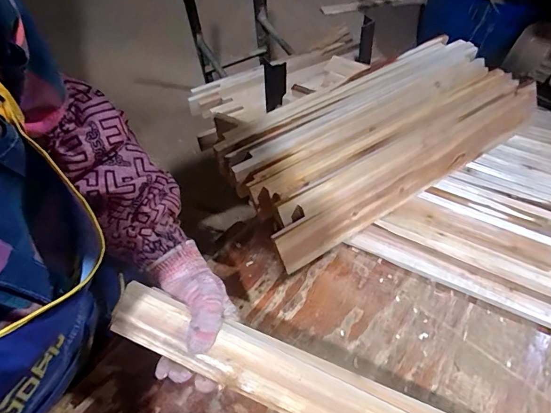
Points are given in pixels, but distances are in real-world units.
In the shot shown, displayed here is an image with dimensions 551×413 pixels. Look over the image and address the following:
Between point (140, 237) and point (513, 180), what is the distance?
1.826 ft

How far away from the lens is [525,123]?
0.628m

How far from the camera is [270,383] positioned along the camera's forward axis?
1.299 feet

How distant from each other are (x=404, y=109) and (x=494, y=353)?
38.3cm

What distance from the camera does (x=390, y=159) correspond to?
54.4 cm

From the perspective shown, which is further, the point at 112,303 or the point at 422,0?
the point at 422,0

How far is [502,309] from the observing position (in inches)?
20.56

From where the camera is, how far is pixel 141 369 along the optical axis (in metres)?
0.513

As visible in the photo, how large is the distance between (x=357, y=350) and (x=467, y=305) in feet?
0.573

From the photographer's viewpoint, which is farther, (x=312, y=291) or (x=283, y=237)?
(x=312, y=291)

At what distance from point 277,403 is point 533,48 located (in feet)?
3.677

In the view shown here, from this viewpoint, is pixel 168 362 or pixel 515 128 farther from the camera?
pixel 515 128

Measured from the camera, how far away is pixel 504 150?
2.009 feet

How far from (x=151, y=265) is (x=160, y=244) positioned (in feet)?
0.092

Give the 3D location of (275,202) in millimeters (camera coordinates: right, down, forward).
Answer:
(1, -5, 510)

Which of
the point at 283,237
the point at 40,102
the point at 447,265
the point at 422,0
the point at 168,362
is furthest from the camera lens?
the point at 422,0

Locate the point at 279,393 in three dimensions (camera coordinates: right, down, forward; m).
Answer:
(0.004, 0.199, 0.395)

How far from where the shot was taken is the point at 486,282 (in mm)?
529

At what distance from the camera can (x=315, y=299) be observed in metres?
0.546

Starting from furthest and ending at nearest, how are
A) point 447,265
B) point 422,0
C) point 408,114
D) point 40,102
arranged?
point 422,0
point 408,114
point 447,265
point 40,102

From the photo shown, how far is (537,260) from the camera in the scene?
0.546 metres

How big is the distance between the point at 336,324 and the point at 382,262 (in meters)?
0.123

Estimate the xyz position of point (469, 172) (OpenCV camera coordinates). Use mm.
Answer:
(310, -54, 589)
